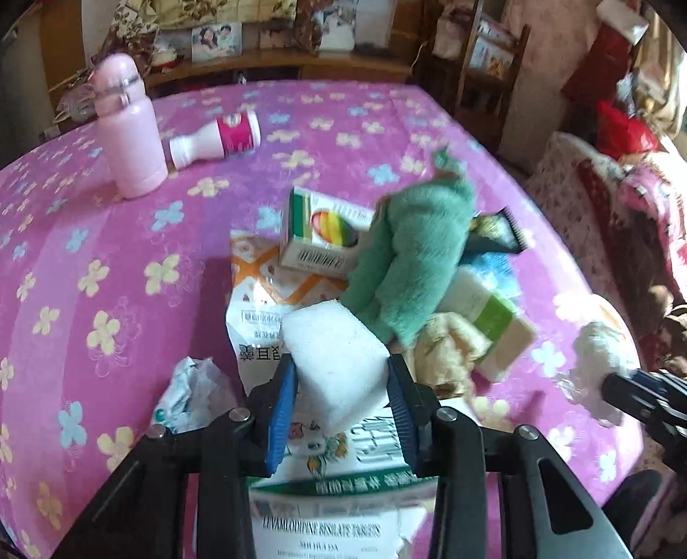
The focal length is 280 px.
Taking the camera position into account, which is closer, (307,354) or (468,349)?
(307,354)

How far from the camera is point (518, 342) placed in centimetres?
16.4

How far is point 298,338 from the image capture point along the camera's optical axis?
0.407 feet

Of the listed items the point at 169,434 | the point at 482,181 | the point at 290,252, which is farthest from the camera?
the point at 482,181

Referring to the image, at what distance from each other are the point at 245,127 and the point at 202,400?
28.8 cm

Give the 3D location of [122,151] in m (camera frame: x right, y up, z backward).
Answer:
(-0.226, 0.136, -0.201)

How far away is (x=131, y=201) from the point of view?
0.812ft

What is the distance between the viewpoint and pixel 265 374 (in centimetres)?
14.7

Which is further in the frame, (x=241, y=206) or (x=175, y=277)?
(x=241, y=206)

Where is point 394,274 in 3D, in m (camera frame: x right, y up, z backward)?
(0.027, 0.003, -0.149)

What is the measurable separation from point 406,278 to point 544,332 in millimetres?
179

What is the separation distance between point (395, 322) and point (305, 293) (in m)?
0.066

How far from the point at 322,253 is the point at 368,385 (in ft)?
0.287

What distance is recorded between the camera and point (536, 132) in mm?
1192

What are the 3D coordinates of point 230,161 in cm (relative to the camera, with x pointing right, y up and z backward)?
(-13.6, 14.4, -30.3)

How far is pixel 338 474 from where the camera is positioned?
0.096 metres

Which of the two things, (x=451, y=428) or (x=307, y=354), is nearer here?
(x=451, y=428)

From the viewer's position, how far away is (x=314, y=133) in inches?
14.40

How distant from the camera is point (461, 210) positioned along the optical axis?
5.99 inches

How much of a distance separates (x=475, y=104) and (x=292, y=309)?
161.7 centimetres

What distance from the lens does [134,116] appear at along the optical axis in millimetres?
186

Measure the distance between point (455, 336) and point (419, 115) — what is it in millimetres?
497

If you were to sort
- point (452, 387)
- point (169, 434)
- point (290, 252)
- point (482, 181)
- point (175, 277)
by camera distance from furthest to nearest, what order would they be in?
point (482, 181)
point (175, 277)
point (290, 252)
point (452, 387)
point (169, 434)
